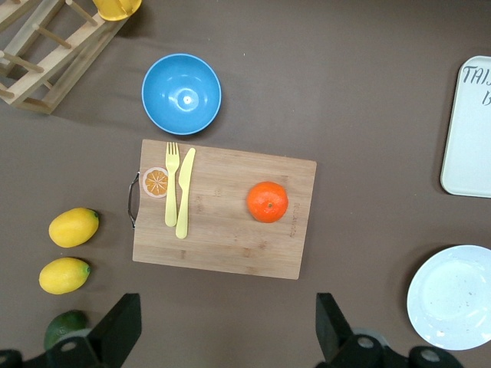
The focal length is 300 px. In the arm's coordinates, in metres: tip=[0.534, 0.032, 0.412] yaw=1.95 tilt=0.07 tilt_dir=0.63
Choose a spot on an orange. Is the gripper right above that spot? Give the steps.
Orange: pixel (266, 197)
Where the gripper would land: (239, 187)
Offset right in the picture ~ 0.048 m
Offset up in the picture ~ -0.010 m
Picture right, in the arm's axes = (cos(yaw), sin(yaw)) = (cos(1.95), sin(1.95)) = (-0.370, 0.929)
Picture up, in the arm's axes = (-sin(yaw), cos(yaw)) = (-0.929, -0.370)
Move = offset right * picture right + offset up * picture up = 0.048 * (-0.370, 0.929) + (-0.010) * (-0.929, -0.370) = (-0.008, 0.048) m
Goal = tip + move = (0.534, 0.032) + (-0.008, 0.048) = (0.526, 0.080) m
Distance to move = sqrt((-0.008)**2 + 0.048**2) = 0.049 m
Lined up (within 0.02 m)? 0.049 >= 0.02, so no
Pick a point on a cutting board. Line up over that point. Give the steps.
Cutting board: pixel (225, 241)
Where the gripper would land: (239, 187)
Offset right in the picture ~ -0.027 m
Offset up in the picture ~ -0.106 m
Picture right, in the arm's axes = (cos(yaw), sin(yaw)) = (cos(1.95), sin(1.95)) = (-0.370, 0.929)
Picture up, in the arm's axes = (-sin(yaw), cos(yaw)) = (-0.929, -0.370)
Move = offset right * picture right + offset up * picture up = -0.027 * (-0.370, 0.929) + (-0.106) * (-0.929, -0.370) = (0.108, 0.014) m
Goal = tip + move = (0.534, 0.032) + (0.108, 0.014) = (0.642, 0.046) m
Distance to move = sqrt(0.108**2 + 0.014**2) = 0.109 m
Lined up to begin with (within 0.02 m)? 0.109 >= 0.02, so no
